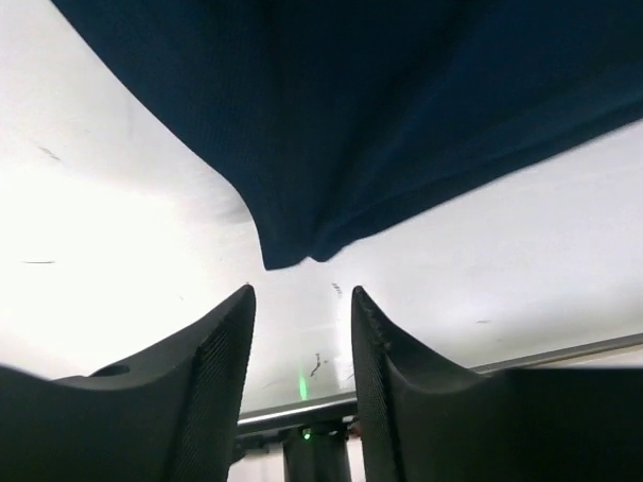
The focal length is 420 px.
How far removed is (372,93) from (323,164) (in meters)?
0.03

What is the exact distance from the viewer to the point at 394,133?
5.92 inches

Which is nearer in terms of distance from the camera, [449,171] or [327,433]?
[449,171]

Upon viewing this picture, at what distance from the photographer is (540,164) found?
0.18 metres

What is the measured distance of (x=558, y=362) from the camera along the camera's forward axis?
34.6 cm

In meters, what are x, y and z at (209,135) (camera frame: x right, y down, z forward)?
(-0.039, -0.037, 0.144)

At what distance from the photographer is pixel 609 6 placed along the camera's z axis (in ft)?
0.41

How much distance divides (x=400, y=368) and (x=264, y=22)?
0.10 m

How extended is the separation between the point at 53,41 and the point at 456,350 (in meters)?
0.31

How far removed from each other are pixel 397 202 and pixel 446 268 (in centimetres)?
6.8

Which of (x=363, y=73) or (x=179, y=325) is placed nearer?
(x=363, y=73)

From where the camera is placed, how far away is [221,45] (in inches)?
4.82

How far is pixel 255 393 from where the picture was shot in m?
0.34

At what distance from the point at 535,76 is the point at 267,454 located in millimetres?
459

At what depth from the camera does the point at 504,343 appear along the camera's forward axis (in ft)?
1.04

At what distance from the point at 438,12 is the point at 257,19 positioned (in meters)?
0.05

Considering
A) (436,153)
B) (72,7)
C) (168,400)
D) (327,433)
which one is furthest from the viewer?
(327,433)

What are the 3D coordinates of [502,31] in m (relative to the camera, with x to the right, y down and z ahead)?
(0.055, -0.064, 0.127)

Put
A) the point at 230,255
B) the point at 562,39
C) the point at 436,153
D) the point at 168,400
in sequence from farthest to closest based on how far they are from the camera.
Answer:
the point at 230,255 > the point at 436,153 > the point at 562,39 > the point at 168,400

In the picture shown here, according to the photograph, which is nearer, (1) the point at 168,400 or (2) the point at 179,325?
(1) the point at 168,400

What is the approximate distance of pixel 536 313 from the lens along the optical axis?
0.938 ft

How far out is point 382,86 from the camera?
0.14 metres

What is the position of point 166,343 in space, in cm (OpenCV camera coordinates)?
(-3.4, 2.3, 9.2)
